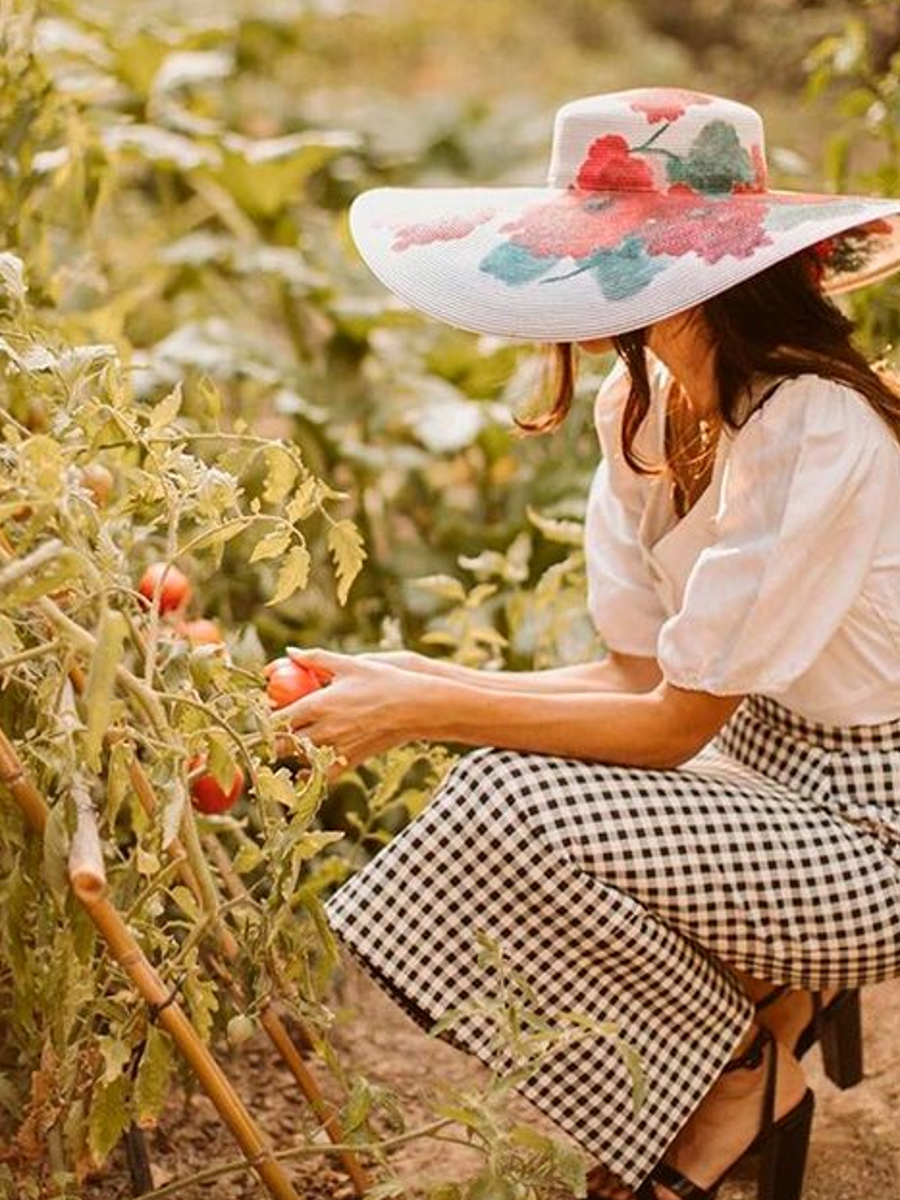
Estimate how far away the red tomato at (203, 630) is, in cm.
168.3
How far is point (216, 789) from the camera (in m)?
1.56
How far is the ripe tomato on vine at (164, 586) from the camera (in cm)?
161.2
